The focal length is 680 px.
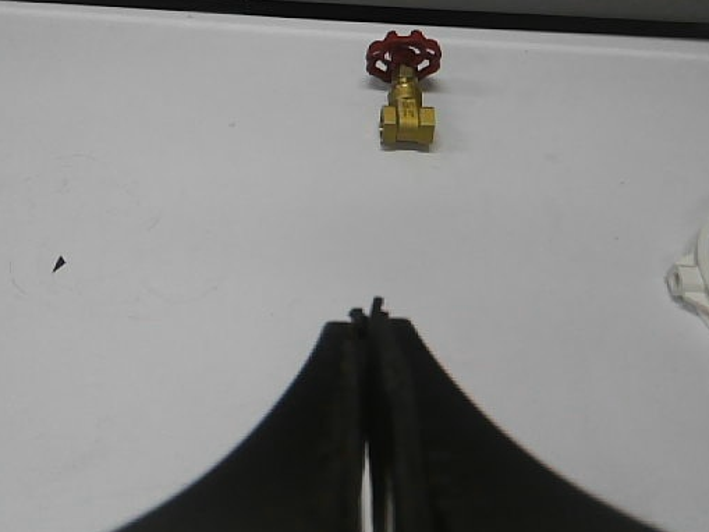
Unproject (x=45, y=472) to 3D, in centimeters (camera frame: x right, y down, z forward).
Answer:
(-13.9, 9.2, 32.1)

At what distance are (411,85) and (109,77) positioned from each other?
20.7 centimetres

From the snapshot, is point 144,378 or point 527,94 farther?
point 527,94

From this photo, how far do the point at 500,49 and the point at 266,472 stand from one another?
0.489 m

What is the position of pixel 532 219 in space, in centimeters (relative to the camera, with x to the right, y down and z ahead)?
(11.0, -2.9, 42.1)

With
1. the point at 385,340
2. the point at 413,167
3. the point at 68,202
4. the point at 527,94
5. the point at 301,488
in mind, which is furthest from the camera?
the point at 527,94

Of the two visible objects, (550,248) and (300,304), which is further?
(550,248)

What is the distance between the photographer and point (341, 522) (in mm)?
66

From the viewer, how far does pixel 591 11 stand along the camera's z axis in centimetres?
52.1

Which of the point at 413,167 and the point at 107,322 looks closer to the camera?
the point at 107,322

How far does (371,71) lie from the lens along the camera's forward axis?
46.9 cm

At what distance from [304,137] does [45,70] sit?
185mm

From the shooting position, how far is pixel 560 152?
45.4 cm

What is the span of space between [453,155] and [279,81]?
0.134m

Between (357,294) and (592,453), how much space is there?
143 mm

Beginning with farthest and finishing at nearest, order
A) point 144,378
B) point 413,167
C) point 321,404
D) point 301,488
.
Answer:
point 413,167, point 144,378, point 321,404, point 301,488

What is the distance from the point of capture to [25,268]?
0.377 metres

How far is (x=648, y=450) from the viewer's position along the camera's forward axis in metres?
0.344

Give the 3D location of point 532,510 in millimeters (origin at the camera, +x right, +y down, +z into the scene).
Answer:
(17, 23, 68)

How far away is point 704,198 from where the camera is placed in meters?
0.440

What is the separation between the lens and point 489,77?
492mm

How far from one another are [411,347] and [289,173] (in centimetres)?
32.9

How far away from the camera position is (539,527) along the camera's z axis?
6.5 centimetres
